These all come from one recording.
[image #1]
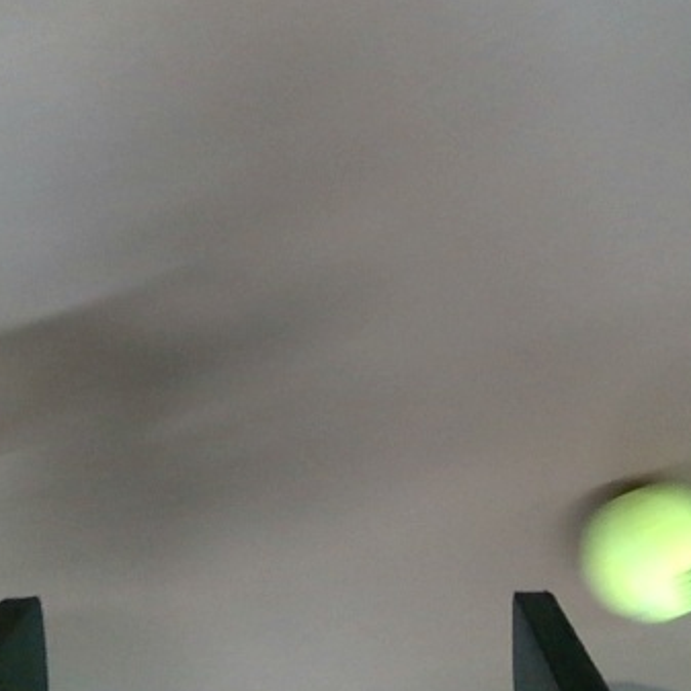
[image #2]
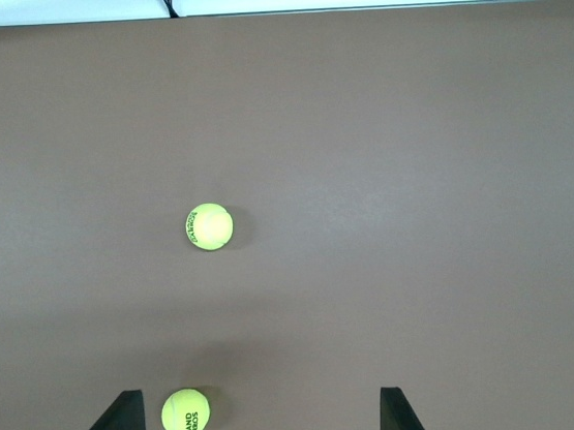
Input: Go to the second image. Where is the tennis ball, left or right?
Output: left
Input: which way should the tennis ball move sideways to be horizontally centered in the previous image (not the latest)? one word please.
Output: left
